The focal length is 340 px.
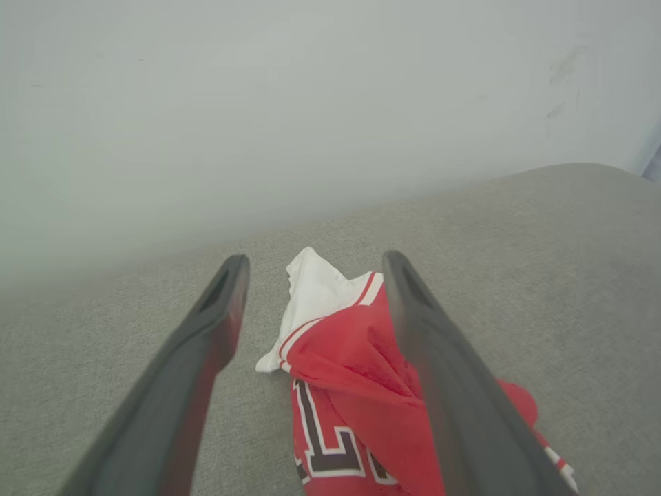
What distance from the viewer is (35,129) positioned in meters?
0.394

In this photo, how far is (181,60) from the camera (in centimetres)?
40.0

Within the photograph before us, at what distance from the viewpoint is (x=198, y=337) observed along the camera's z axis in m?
0.075

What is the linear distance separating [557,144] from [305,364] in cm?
76.7

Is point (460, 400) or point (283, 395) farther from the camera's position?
point (283, 395)

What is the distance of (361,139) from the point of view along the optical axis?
54.9 centimetres

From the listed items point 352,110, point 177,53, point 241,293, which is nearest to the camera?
point 241,293

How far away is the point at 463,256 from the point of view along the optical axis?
1.150ft

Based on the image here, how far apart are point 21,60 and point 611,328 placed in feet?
2.128

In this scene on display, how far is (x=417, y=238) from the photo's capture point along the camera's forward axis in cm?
37.7

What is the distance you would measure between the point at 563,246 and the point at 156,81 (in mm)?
513

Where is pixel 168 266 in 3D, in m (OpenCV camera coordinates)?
(-0.171, 0.020, 0.355)

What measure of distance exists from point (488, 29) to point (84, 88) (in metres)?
0.569

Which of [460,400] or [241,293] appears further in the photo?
[241,293]

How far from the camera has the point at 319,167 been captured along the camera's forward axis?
55.4 centimetres

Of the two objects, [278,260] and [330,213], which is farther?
[330,213]

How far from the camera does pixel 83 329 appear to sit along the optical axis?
0.291 meters

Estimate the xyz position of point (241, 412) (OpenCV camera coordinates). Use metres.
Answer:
(-0.061, 0.112, 0.233)

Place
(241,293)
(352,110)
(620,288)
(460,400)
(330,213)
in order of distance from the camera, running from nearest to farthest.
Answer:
(460,400) < (241,293) < (620,288) < (352,110) < (330,213)

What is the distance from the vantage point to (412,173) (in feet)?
2.062

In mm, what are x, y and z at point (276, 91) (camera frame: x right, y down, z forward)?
(-75, -216, 458)

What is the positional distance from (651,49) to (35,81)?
1.040m

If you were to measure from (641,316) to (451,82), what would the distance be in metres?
0.421
